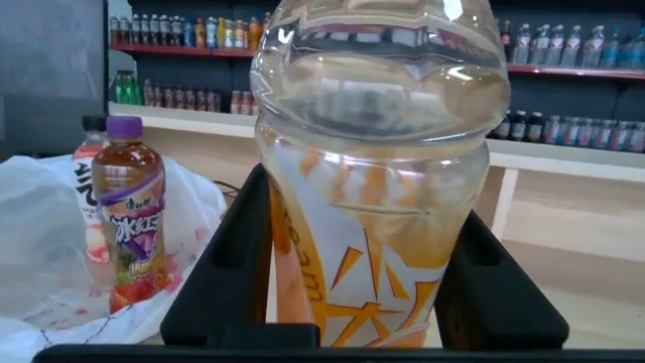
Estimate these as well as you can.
**Question:** Can you see whether the point at (583, 65) or the point at (27, 28) is farther from the camera? Answer in a sentence.
**Answer:** Of the point at (583, 65) and the point at (27, 28), the more remote from the camera is the point at (583, 65).

**Question:** Find the depth of the point at (68, 49). Report lengths in feet. Answer in a sentence.
**Answer:** The range from the camera to the point at (68, 49) is 1.9 ft.

**Question:** If I'm looking through this camera, how far away is the point at (588, 39) in feet? Answer in a sentence.
**Answer:** The image puts the point at (588, 39) at a depth of 5.1 ft.

**Question:** How far does the point at (513, 32) lie from the point of view of this shot in feet? Tell me briefly.
**Answer:** The point at (513, 32) sits 5.5 ft from the camera.

**Question:** Looking at this photo, is the point at (155, 36) or the point at (607, 46) farther from where the picture was taken? Answer in a sentence.
**Answer:** For the point at (155, 36) versus the point at (607, 46), the deeper object is the point at (155, 36).

